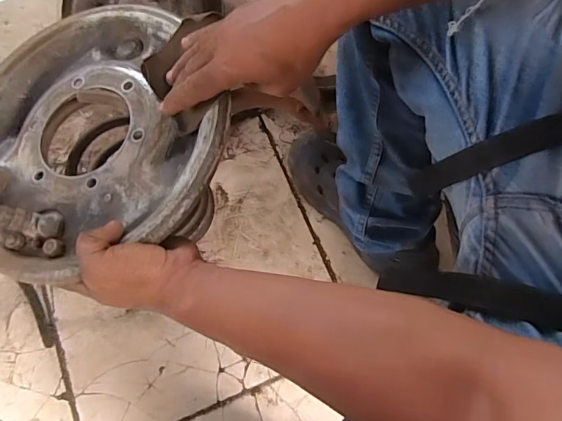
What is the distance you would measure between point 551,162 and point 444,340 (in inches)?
7.29

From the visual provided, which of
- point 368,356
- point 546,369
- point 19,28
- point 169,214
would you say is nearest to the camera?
point 546,369

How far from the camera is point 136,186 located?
1.224 feet

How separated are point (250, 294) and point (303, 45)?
0.605 feet

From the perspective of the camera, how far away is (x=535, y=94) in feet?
1.17

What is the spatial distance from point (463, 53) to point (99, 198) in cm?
33.5

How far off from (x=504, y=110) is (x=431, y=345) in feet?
0.69

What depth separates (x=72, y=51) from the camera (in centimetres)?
45.0

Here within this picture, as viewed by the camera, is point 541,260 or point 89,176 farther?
point 89,176

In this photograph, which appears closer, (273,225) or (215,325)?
(215,325)

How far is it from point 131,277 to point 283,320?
0.11m

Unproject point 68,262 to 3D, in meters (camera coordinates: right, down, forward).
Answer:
(-0.168, 0.041, 0.352)

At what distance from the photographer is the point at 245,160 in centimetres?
73.5

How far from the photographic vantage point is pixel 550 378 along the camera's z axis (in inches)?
8.96

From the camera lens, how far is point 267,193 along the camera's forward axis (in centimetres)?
71.7

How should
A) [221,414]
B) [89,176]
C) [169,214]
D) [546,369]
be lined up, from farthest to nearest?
[221,414], [89,176], [169,214], [546,369]

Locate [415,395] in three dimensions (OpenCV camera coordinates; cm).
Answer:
(7.5, 10.4, 25.1)

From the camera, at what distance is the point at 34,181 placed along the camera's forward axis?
0.40 meters

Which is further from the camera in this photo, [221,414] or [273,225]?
[273,225]

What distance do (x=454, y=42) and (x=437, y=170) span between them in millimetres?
112

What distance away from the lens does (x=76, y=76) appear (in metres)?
0.43

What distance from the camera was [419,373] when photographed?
25.6cm

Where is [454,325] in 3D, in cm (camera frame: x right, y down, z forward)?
(10.5, 7.0, 26.9)
